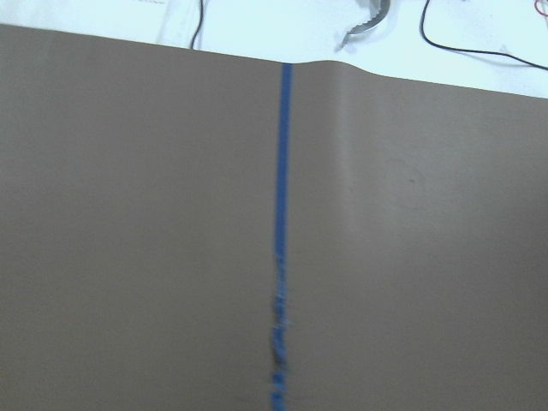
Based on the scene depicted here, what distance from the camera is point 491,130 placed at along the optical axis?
406mm

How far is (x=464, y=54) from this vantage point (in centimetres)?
58.0

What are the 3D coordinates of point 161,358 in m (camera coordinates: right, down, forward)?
(-0.087, 0.115, 0.305)

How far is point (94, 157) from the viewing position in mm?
363

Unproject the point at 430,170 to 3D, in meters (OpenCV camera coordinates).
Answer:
(0.150, -0.036, 0.383)

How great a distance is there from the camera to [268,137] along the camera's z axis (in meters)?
0.384

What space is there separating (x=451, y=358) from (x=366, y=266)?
0.098 m

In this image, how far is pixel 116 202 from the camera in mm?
349

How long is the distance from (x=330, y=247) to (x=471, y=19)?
48.5 cm

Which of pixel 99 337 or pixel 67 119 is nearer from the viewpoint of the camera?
pixel 99 337

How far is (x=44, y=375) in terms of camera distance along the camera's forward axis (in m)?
0.296

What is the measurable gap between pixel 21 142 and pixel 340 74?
31.5 centimetres

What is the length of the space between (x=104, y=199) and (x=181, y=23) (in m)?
0.322

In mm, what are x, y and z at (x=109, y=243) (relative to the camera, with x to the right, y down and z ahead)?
(-139, 30, 335)

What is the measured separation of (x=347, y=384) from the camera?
1.009 feet

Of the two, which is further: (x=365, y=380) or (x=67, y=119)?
(x=67, y=119)

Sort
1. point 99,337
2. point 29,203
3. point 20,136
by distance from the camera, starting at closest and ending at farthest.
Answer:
point 99,337 < point 29,203 < point 20,136

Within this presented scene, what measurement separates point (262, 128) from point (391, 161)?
0.129m

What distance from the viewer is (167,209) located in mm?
350

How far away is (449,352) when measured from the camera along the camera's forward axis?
0.322 m

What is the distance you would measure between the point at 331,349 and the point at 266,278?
3.01 inches

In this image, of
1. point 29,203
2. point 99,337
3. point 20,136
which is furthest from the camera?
point 20,136
